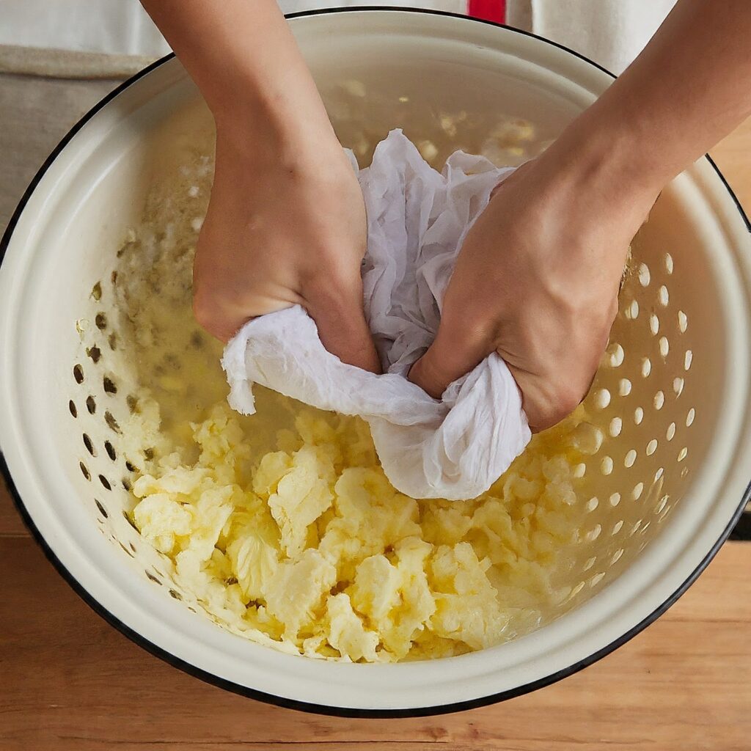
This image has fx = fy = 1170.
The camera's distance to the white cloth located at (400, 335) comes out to 0.514 meters.
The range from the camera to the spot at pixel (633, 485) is 0.501 meters.
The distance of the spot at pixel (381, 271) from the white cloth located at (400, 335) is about 0.030 meters.
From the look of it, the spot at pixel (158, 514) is 0.501 meters from the camera.
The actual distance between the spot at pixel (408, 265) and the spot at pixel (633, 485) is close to 0.138 meters.
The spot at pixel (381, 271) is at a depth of 0.506 meters.
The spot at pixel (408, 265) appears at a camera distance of 0.524 meters.
